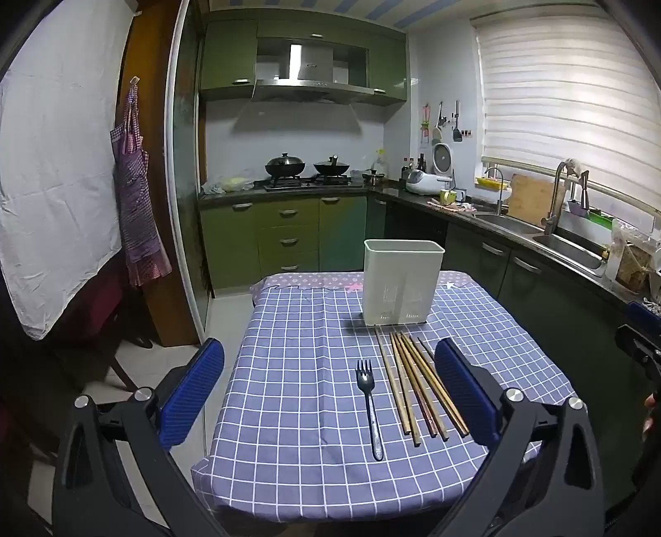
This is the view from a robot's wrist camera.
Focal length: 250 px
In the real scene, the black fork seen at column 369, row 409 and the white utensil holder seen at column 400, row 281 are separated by 22.9 cm, point to point.
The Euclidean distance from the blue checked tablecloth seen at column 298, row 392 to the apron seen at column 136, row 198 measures 110.1 cm.
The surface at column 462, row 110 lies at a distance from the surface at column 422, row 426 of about 201.0 cm.
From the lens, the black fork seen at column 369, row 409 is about 31.2 cm away.
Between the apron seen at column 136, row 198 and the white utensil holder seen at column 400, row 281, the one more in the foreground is the white utensil holder.
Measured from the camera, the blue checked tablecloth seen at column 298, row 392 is 33.9 cm away.
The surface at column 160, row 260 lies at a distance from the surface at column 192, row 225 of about 40.5 cm.
